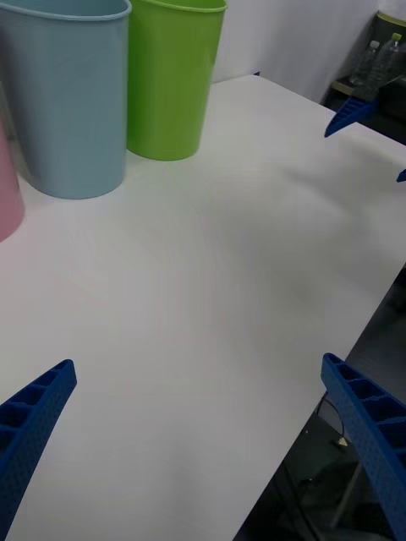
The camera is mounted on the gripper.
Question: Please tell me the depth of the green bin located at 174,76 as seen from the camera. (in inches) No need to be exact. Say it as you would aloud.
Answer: Eighteen inches.

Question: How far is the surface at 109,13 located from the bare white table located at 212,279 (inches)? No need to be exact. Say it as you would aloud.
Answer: Fourteen inches.

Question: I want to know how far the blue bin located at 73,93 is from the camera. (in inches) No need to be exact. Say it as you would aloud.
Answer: Thirteen inches.

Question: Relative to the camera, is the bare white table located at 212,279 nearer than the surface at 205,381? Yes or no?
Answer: No.

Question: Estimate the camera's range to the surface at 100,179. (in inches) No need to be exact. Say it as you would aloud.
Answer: Eighteen inches.

